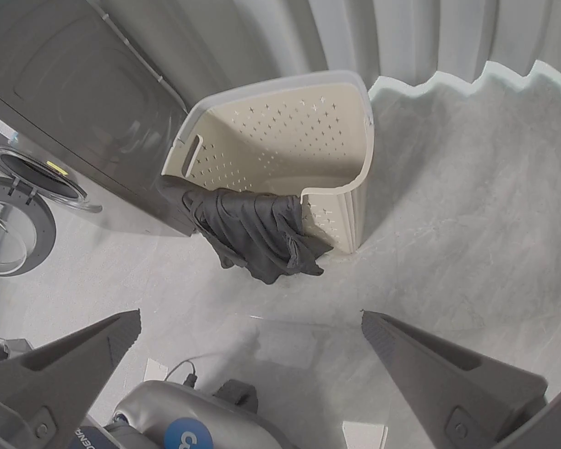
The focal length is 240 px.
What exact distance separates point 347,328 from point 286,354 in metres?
0.16

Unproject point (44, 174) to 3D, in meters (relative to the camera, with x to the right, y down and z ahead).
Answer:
(-0.825, -0.152, 0.578)

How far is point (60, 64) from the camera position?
30.3 cm

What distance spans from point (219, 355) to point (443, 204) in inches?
28.12

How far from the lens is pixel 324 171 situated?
0.68m

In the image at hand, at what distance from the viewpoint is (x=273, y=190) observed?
74.9 cm

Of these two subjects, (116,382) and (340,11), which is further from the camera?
(116,382)

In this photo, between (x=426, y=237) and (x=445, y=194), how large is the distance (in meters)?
0.13

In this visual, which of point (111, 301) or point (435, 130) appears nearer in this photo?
point (435, 130)

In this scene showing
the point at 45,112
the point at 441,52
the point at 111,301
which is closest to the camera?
the point at 45,112

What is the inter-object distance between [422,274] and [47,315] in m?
1.74

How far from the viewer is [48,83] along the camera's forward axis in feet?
0.95

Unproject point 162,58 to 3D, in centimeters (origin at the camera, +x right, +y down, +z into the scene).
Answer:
(-38.3, -55.0, 60.9)

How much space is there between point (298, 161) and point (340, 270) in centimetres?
31.3

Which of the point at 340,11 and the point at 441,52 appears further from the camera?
the point at 441,52

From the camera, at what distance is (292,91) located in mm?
429

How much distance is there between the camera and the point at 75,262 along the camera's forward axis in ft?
3.29

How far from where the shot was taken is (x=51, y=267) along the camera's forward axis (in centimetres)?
108.6

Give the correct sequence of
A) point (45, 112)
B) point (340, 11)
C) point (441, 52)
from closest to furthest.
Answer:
1. point (45, 112)
2. point (340, 11)
3. point (441, 52)

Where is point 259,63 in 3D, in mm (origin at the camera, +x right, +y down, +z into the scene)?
(-58, -558, 712)

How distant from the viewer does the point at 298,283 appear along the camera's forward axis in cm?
61.9

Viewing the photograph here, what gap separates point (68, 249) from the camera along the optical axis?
1.07 metres

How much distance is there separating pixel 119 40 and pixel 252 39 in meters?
0.42
